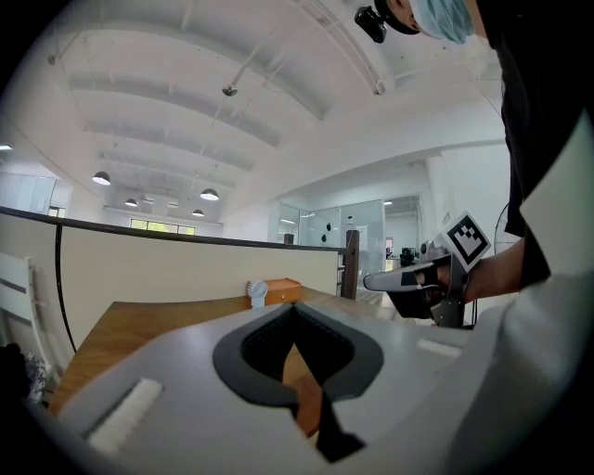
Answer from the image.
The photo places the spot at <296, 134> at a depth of 3.00 m.
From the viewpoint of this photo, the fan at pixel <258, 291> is 0.49 m away.
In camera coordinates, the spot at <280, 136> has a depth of 3.24 m.
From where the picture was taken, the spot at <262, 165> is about 4.05 m away.
